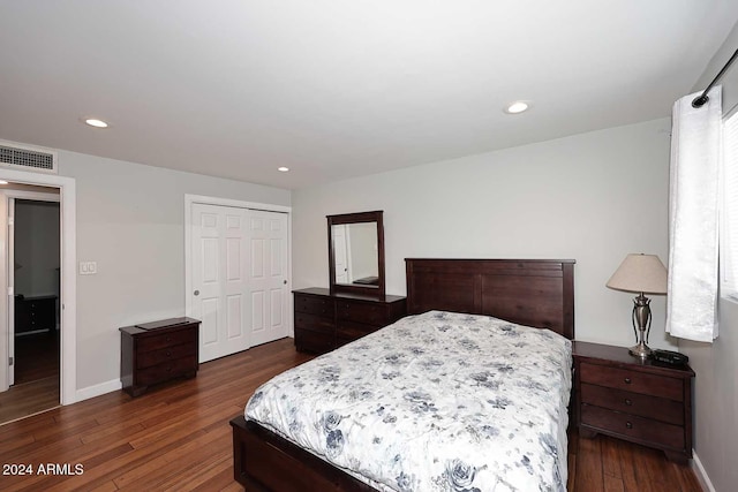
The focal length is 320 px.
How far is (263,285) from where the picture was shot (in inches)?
184

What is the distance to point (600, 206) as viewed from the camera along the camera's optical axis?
263 cm

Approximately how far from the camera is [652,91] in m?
1.97

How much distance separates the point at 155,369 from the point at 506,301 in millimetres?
3502

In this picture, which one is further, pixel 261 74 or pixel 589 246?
pixel 589 246

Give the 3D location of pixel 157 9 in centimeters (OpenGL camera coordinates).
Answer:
(-81, 90, -121)

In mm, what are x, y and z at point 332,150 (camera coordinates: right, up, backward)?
(-348, 917, -3039)

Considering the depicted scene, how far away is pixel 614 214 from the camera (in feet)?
8.45

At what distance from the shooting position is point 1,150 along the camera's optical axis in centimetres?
261

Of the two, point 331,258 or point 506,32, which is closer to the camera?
point 506,32

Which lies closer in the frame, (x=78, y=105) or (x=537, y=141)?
(x=78, y=105)

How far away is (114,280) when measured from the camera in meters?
3.22

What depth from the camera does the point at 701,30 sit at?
4.62 feet

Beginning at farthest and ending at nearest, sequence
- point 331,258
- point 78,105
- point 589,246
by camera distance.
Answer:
point 331,258
point 589,246
point 78,105

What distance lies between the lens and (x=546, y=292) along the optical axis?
2818 millimetres

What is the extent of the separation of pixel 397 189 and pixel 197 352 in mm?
2927

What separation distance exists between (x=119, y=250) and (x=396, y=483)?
346 cm

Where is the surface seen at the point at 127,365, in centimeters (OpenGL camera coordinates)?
(-239, -118, -313)

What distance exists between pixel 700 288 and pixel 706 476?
110 cm

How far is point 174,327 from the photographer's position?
3.30 metres

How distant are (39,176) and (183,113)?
178 cm

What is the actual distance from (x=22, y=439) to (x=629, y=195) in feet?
16.4

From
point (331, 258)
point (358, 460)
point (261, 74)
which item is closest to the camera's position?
point (358, 460)
